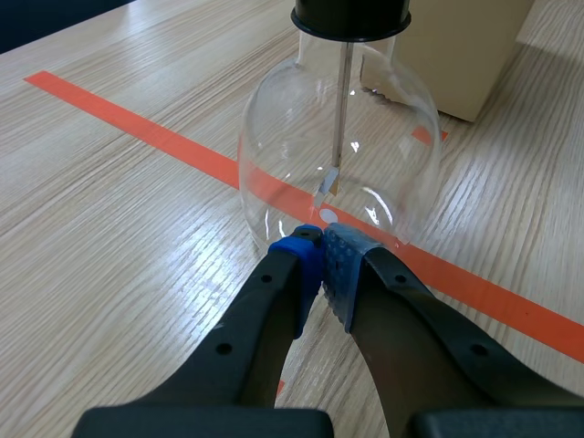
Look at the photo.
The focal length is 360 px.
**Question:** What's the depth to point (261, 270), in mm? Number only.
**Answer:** 107

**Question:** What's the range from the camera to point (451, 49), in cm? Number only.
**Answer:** 24.7

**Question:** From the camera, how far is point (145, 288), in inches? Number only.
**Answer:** 7.2

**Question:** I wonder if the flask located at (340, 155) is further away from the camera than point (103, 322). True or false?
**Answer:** false

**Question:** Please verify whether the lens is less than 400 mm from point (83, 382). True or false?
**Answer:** true

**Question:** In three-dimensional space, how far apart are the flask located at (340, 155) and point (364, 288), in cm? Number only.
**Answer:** 5.5

